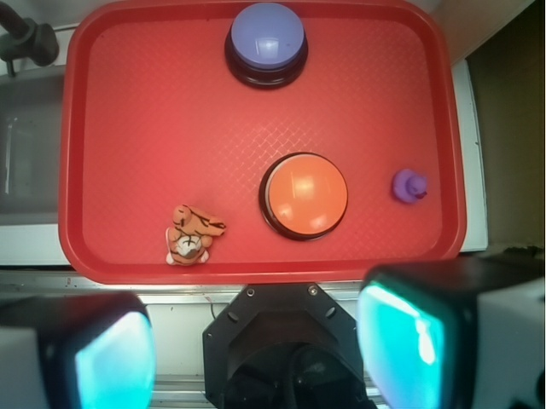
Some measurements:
the small tiger plush at pixel column 193, row 235 camera depth (m): 0.266
the tiny purple duck at pixel column 409, row 186 camera depth (m): 0.277
the spot at column 110, row 61 camera depth (m): 0.296
the spot at column 328, row 20 camera depth (m): 0.303
the spot at column 12, row 95 camera depth (m): 0.292
